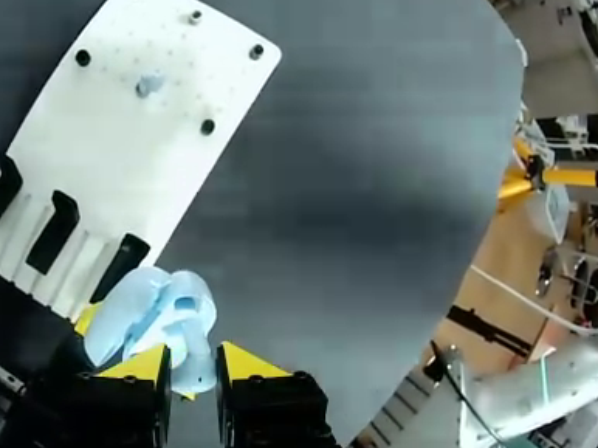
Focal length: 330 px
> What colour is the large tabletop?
The tabletop is dark grey.
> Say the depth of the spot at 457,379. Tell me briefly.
About 18.6 inches.
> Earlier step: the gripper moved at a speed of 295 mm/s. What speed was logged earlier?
The logged gripper speed was 295 mm/s.
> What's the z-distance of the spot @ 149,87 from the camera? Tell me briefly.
8.3 inches from the camera.
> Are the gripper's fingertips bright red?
No, the gripper's fingertips have yellow on them, not bright red.
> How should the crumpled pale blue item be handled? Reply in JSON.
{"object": "crumpled pale blue item", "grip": "gentle pinch", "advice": "Close the jaws slowly and lift it without pulling hard, as it looks soft."}
